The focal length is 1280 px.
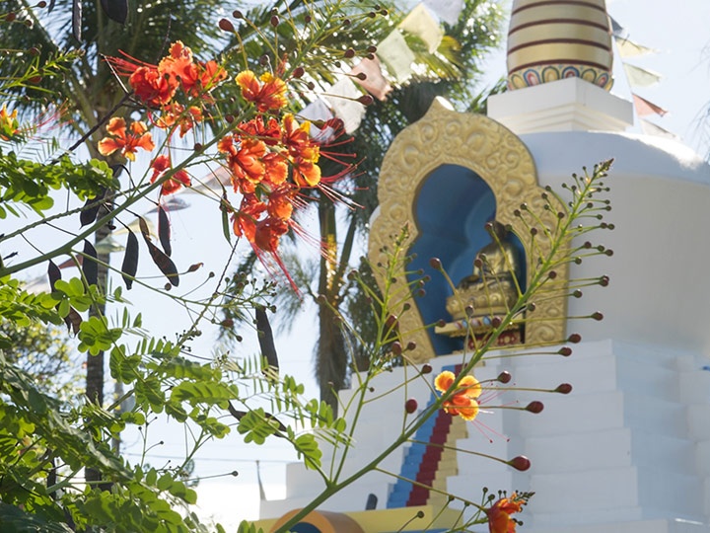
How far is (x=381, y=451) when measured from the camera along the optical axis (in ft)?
32.2

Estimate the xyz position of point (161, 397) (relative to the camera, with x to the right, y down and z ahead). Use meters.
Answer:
(-0.33, 0.22, 2.20)

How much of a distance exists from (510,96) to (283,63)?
9.00 m

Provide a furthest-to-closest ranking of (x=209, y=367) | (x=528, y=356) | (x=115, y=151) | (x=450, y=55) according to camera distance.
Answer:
(x=450, y=55)
(x=528, y=356)
(x=115, y=151)
(x=209, y=367)

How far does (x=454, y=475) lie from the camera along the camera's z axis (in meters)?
9.51

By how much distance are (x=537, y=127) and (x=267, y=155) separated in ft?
29.2

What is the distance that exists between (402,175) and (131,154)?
27.3ft

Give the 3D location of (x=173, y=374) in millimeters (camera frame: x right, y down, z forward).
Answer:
(-319, 190, 2248)

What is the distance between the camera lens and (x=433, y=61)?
46.1 ft

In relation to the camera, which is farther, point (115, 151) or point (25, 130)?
point (115, 151)

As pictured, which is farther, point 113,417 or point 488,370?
point 488,370

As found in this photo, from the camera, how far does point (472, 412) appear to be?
2361 millimetres

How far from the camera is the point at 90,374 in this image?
943 cm

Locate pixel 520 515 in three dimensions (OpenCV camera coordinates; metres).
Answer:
(1.13, 1.71, 8.80)

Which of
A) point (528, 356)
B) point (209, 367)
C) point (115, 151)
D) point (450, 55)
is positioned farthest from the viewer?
point (450, 55)

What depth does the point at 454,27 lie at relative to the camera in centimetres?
1934

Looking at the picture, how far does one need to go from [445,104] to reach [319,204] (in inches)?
252

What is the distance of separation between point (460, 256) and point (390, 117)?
7222mm

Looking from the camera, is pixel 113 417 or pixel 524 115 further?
pixel 524 115

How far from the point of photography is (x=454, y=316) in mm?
10764

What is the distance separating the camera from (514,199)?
10189 millimetres

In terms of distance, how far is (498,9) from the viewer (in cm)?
1966

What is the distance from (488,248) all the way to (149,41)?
365 cm
